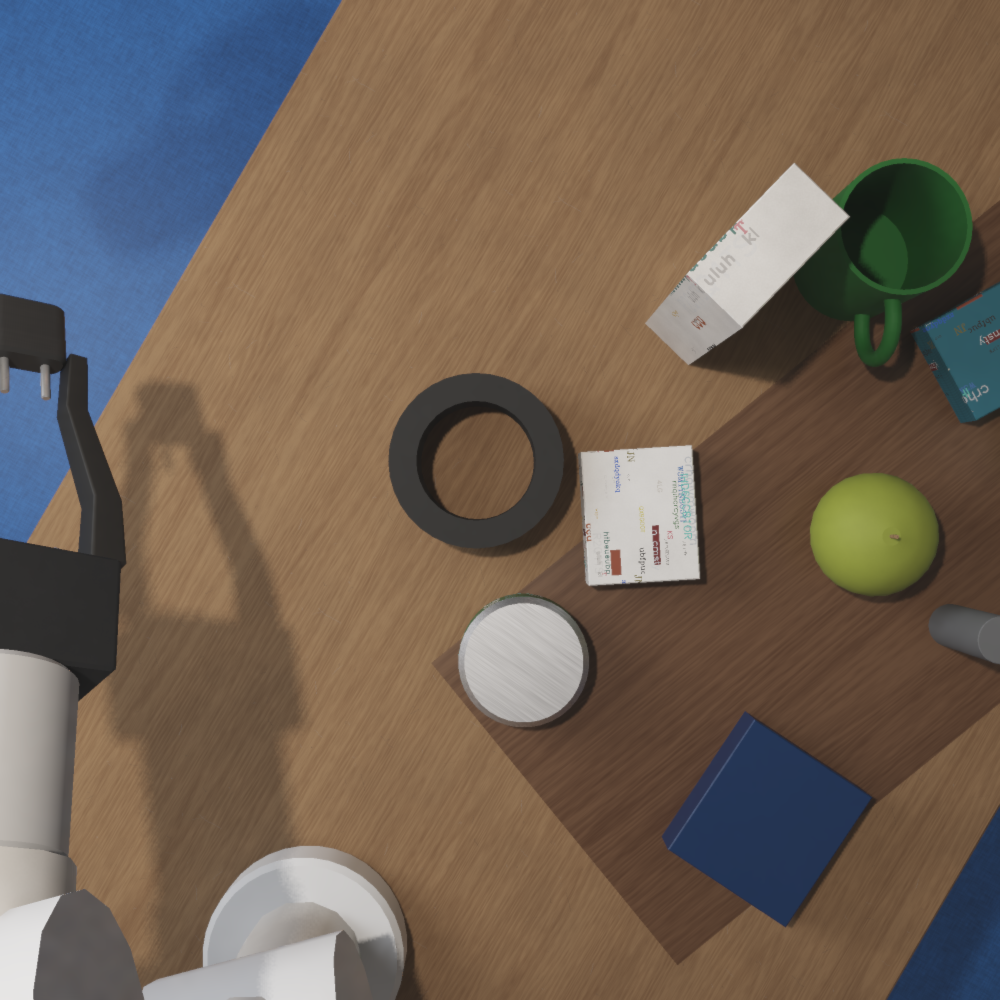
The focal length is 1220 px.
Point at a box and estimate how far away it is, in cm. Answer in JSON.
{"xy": [747, 265], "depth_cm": 63.7}
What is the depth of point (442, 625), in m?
0.822
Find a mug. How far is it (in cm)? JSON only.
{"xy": [889, 247], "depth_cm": 81.7}
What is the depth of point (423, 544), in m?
0.822
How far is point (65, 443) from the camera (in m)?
0.577
